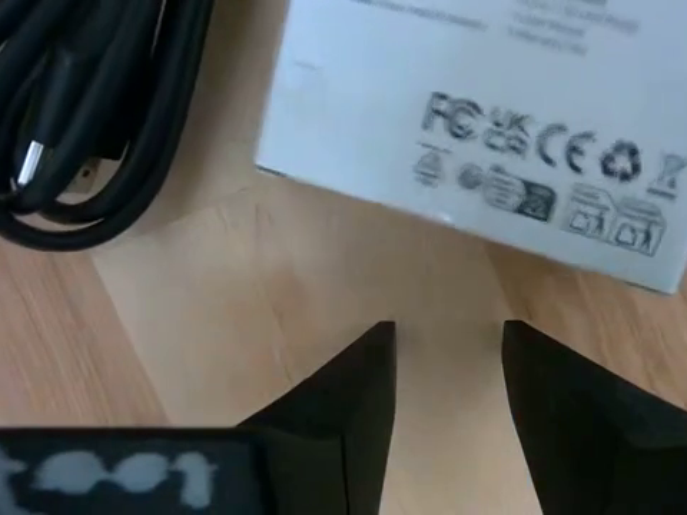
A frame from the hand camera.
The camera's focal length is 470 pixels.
Distance from the claw tips to the box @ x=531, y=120 is estimated at 5.8 cm.
